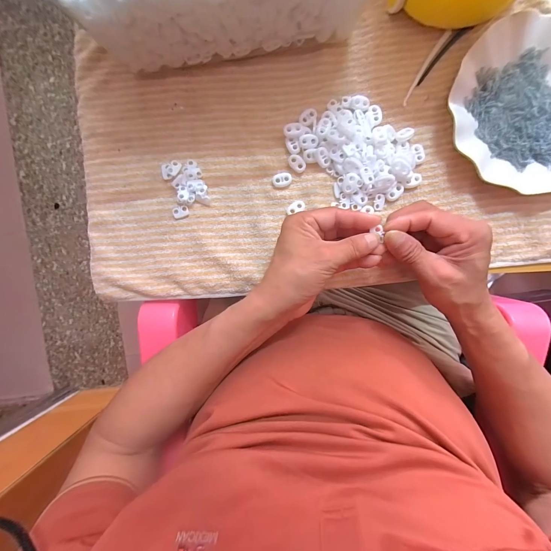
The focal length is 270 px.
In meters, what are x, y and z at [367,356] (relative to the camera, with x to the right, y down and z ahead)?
(0.092, 0.081, 0.268)

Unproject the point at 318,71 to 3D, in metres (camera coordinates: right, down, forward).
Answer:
(0.049, -0.234, 0.308)

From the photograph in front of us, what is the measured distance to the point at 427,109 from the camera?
0.307 meters

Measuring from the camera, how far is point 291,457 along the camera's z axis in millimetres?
209

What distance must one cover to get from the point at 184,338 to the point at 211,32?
298 mm

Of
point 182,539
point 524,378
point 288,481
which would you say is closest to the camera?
point 182,539

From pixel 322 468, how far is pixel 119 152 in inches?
15.14

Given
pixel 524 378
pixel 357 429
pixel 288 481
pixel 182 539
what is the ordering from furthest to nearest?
pixel 524 378 → pixel 357 429 → pixel 288 481 → pixel 182 539

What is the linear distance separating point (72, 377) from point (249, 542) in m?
0.947

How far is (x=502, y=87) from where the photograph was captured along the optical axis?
0.297 m

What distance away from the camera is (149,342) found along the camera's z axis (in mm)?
344

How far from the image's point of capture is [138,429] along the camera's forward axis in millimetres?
264

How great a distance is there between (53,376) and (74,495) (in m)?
0.851

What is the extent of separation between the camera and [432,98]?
305mm

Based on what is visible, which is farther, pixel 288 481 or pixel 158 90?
pixel 158 90

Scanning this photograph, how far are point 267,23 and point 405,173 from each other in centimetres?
20.3

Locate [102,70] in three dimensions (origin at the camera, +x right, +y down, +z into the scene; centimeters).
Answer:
(-20.2, -23.9, 31.3)

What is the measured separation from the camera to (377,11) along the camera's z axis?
0.305 metres

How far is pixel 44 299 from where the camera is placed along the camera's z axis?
838mm

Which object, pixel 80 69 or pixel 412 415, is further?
pixel 80 69

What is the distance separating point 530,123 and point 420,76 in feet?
0.432

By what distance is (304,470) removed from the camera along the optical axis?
8.00 inches

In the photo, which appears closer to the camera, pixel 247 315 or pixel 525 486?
pixel 247 315
